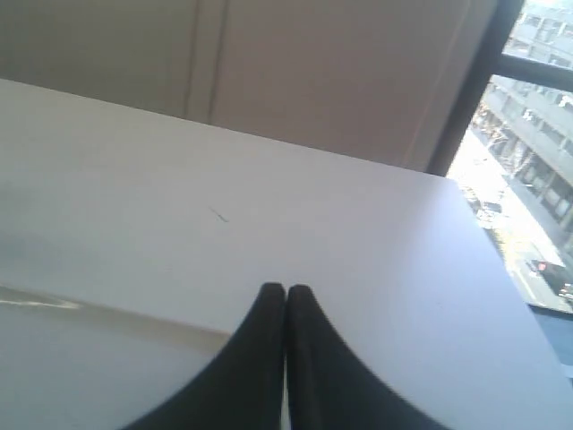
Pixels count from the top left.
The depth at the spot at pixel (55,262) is 385 mm.
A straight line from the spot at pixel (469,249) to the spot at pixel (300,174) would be 238 mm long.
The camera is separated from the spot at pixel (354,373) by 71 mm.
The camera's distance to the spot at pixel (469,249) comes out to 523 mm.
